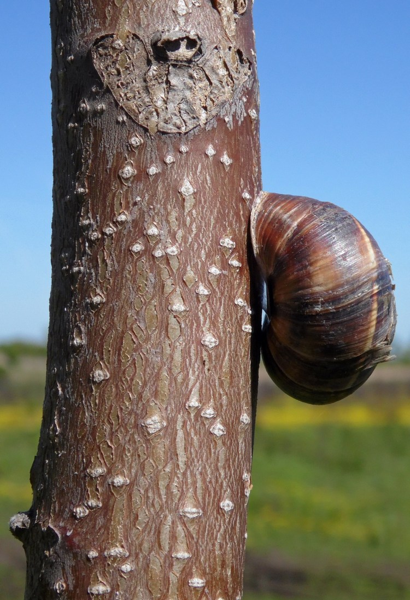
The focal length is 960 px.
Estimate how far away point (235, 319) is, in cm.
16.7
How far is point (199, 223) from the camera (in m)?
0.165
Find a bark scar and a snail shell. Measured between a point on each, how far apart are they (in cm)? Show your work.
Bark scar: pixel (169, 79), depth ≈ 16.5 cm
Snail shell: pixel (321, 296), depth ≈ 17.1 cm
Offset in the image plane ≈ 4.6 cm
Depth offset = 17.1 − 16.5 = 0.6 cm
Total distance = √(offset in the image plane² + depth offset²) = √(4.6² + 0.6²) = 4.6 cm
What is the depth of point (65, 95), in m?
0.173
